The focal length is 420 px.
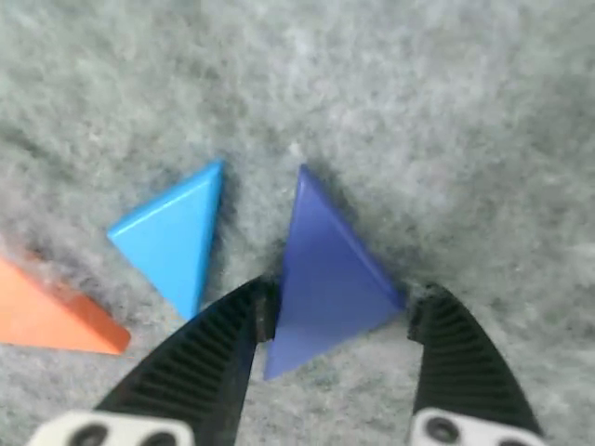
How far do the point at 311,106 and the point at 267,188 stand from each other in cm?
2.3

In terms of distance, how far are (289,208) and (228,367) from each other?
4.1 centimetres

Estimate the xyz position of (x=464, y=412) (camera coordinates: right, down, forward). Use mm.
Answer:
(30, 35, 79)

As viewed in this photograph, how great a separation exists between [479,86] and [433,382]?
0.206 ft

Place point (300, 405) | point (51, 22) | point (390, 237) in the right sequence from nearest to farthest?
point (51, 22) < point (390, 237) < point (300, 405)

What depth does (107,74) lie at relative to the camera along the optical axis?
9.3 centimetres

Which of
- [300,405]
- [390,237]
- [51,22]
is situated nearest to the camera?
[51,22]

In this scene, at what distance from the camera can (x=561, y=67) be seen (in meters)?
0.087

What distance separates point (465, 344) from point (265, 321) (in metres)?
0.050

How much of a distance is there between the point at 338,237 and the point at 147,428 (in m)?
0.057

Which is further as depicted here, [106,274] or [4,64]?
[106,274]

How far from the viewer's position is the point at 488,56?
0.286ft

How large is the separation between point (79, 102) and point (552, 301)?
5.11 inches

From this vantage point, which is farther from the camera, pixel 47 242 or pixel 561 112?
pixel 47 242

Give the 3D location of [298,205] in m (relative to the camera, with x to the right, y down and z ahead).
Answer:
(-0.002, -0.004, 0.101)

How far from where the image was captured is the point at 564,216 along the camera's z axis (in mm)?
103

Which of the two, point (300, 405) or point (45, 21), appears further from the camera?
point (300, 405)

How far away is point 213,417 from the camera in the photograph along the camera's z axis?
0.079m

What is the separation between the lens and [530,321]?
0.387 feet

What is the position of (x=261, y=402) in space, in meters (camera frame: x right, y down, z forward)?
(-0.015, 0.060, 0.141)

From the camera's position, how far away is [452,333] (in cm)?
10.0

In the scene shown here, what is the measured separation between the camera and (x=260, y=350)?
0.130 m

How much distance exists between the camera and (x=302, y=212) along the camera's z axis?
102 mm
